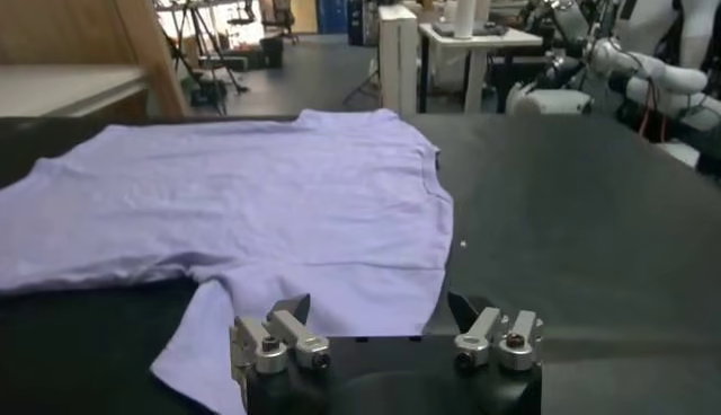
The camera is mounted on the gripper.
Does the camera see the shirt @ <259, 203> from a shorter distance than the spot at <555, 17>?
yes
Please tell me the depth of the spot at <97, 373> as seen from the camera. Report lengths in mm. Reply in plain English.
The image puts the spot at <97, 373> at a depth of 251 mm.
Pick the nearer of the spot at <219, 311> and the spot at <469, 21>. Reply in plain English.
Of the spot at <219, 311> and the spot at <469, 21>, the one in front from the camera's view is the spot at <219, 311>.
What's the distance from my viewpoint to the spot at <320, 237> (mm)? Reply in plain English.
Along the camera's viewing axis, the spot at <320, 237> is 367 mm out.
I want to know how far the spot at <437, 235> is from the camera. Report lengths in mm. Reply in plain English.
In this image, the depth of the spot at <437, 235> is roughly 360 mm.
